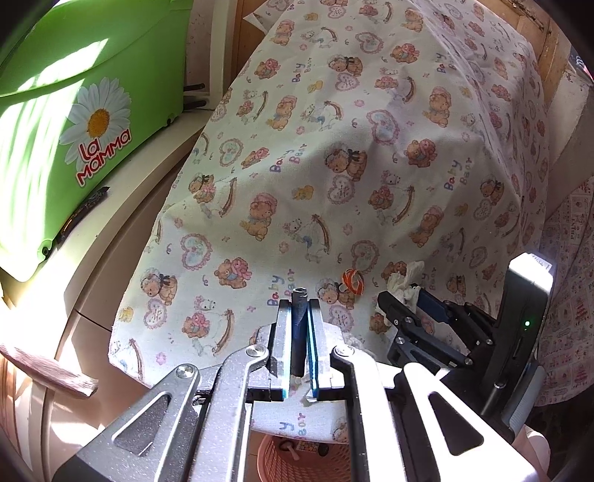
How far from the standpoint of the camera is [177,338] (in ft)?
0.538

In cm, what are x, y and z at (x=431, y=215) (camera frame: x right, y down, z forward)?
(13.6, -3.2, 19.7)

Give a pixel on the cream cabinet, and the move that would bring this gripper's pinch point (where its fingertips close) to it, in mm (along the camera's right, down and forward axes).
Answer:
(111, 222), offset (-212, -64, 68)

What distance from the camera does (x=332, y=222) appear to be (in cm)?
21.5

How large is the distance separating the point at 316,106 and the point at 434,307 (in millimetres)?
227

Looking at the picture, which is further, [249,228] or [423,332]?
[249,228]

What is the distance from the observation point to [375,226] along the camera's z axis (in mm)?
216

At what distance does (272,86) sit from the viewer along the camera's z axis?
8.61 inches

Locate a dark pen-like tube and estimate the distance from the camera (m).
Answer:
[297, 326], 0.109 m

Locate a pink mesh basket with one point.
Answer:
(297, 460)

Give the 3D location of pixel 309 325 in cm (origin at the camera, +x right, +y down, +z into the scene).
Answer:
(0.7, 3.7, 10.2)

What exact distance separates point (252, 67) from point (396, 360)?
341 millimetres

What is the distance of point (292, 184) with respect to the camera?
19.0 cm

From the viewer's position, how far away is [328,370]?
72 millimetres

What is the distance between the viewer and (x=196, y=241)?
20.9cm

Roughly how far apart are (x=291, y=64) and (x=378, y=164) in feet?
0.546

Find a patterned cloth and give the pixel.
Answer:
[564,296]

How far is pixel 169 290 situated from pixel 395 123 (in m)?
0.256

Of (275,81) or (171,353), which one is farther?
(275,81)

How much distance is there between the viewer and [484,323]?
0.142 meters
